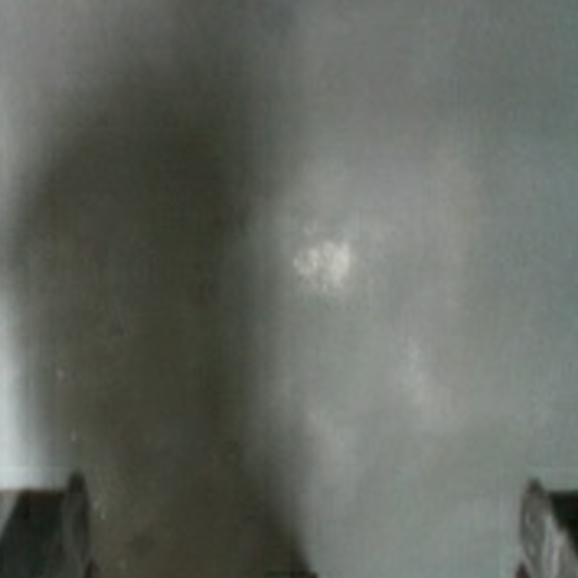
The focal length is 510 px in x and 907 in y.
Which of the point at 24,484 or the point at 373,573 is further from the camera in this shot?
the point at 373,573

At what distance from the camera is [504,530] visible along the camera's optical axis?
6.95 inches

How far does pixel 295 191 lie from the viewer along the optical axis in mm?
128

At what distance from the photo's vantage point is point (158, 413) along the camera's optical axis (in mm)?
143

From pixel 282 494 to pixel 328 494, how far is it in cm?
1.4

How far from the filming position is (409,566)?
0.577 ft

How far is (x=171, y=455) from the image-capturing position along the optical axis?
148mm

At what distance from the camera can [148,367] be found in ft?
0.454

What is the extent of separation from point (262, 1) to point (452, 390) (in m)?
0.086

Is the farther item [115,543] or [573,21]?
[115,543]

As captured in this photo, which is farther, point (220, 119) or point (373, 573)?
point (373, 573)

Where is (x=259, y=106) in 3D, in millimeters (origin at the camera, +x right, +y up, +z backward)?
(-7, 24, -120)

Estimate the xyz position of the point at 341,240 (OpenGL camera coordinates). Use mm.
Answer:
(14, 7, -134)

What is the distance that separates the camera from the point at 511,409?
160 millimetres

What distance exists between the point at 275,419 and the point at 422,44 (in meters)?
0.070

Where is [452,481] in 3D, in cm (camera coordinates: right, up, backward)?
(5.1, -3.4, -16.6)

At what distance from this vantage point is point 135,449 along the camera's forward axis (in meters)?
0.146

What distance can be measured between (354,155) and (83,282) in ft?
0.229

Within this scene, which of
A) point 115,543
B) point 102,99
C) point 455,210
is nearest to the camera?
point 102,99

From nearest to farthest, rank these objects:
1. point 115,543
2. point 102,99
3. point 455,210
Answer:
1. point 102,99
2. point 455,210
3. point 115,543

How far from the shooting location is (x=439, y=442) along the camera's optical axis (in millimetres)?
161

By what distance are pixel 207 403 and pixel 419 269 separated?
0.203 feet
